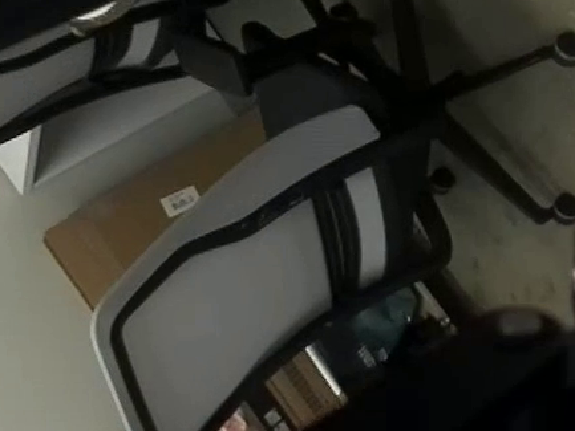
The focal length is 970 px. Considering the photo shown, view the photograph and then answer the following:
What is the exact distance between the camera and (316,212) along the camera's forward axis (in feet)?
5.321

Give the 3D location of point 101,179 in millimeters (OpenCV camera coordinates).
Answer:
(-427, -89, 2420)

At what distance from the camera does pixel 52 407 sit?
227.6cm

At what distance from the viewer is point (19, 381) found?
89.34 inches

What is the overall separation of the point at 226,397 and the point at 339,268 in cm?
28.2

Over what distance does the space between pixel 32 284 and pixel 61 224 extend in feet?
0.470

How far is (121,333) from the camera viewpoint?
1.367m

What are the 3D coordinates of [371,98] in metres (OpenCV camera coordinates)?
(0.145, -0.203, 1.686)

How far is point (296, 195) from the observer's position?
5.046ft

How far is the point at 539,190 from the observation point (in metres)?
2.455

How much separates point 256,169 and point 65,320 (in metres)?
0.948

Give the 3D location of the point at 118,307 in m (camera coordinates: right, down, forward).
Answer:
(-0.215, 0.118, 1.360)

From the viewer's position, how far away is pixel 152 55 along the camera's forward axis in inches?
75.66

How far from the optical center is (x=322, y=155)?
5.163 feet

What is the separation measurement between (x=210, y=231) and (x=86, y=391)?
0.971 metres

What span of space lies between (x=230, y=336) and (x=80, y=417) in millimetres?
851

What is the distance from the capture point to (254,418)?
2111 millimetres

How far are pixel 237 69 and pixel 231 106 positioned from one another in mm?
943

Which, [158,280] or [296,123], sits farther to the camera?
[296,123]
